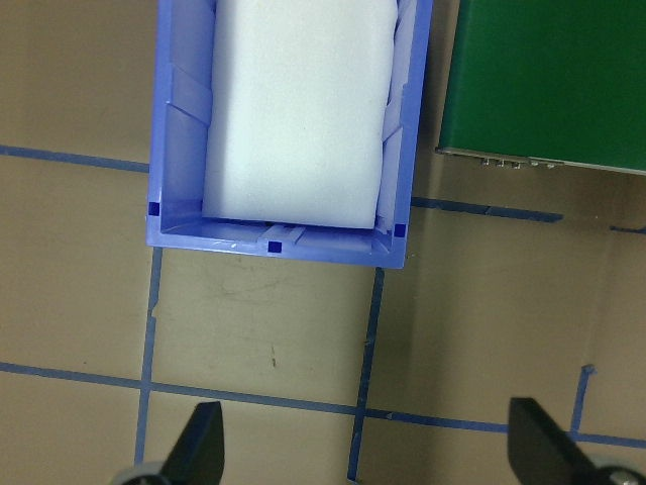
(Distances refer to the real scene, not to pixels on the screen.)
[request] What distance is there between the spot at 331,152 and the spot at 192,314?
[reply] 23.2 centimetres
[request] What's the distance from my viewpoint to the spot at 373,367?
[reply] 51.4 centimetres
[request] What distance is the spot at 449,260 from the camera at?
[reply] 49.9 centimetres
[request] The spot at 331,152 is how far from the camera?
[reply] 45.3 centimetres
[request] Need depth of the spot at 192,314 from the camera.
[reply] 51.1 centimetres
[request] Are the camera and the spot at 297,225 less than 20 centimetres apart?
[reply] no
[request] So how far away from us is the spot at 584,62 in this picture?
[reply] 40.7 centimetres
